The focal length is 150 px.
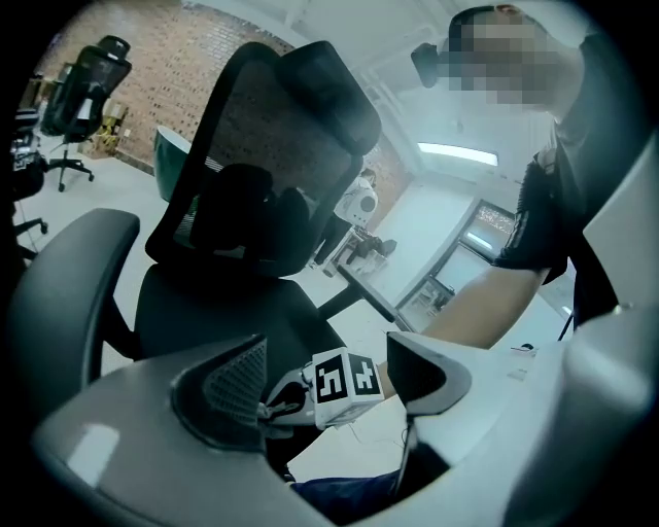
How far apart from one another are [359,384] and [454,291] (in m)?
2.783

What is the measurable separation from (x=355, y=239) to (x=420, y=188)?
5.575 feet

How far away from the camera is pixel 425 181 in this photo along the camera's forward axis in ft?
8.607

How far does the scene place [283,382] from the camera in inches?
8.92

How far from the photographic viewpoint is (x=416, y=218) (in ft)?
8.503

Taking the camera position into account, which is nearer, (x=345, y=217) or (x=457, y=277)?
(x=345, y=217)

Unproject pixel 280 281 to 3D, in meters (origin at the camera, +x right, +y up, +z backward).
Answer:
(-0.177, -0.072, -0.546)

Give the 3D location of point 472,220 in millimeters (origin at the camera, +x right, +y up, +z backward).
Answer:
(2423, 696, -2055)

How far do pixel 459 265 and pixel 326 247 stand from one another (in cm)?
219.7

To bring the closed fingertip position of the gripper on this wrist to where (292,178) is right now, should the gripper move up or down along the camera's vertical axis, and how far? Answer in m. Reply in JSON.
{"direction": "up", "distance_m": 0.280}

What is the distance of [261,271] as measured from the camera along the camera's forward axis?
512mm

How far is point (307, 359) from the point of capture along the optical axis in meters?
0.344

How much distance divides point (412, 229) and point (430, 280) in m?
0.970

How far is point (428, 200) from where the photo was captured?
2492mm

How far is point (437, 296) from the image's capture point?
7.472 feet

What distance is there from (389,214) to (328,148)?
301.9 centimetres

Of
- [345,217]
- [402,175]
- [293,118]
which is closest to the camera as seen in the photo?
[293,118]

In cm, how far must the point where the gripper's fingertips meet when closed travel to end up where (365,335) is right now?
174.0

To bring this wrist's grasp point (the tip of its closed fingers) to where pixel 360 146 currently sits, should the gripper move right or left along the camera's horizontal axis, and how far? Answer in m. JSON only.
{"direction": "right", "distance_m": 0.089}

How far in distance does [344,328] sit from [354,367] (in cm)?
145.2

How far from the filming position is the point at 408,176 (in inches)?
109.73

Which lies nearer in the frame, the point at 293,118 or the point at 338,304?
the point at 293,118

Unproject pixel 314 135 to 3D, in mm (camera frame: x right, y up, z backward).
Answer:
(-40, 340, -350)

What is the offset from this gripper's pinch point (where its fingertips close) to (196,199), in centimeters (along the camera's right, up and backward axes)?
(-29.0, 18.6, -14.7)

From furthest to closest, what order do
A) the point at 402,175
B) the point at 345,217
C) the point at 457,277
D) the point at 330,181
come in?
the point at 402,175 > the point at 457,277 > the point at 345,217 > the point at 330,181

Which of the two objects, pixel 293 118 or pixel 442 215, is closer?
pixel 293 118

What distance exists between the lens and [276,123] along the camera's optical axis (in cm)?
28.2
